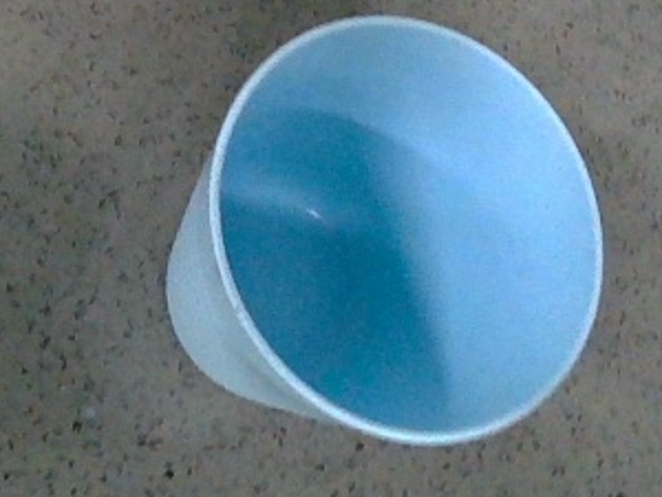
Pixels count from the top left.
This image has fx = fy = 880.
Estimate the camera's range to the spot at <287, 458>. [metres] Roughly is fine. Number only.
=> 0.22
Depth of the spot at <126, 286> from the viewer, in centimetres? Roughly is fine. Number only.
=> 21
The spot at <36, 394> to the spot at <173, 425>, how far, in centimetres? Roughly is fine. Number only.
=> 3
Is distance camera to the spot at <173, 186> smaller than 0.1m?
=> Nope
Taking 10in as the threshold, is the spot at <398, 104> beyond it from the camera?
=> Nope
